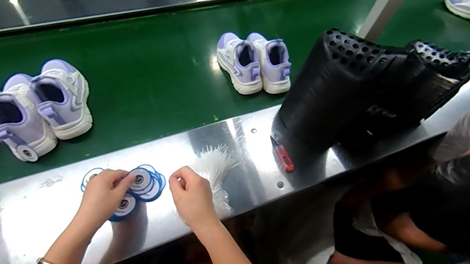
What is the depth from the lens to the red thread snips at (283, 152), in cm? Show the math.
Opposite edges: (271, 135), (290, 172)
Physical span parallel to the image plane: about 10.4 cm
Span in pixels = sqrt((290 - 271)^2 + (172 - 135)^2) = 42 px
Focal length: about 210 px
Depth = focal length * physical span / span in pixels = 210 * 10.4 / 42 = 52.0 cm
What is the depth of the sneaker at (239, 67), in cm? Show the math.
Opposite edges: (222, 34), (259, 91)
Physical span parallel to the image plane: about 20.7 cm
Span in pixels = sqrt((259 - 222)^2 + (91 - 34)^2) = 68 px
Depth = focal length * physical span / span in pixels = 210 * 20.7 / 68 = 63.9 cm
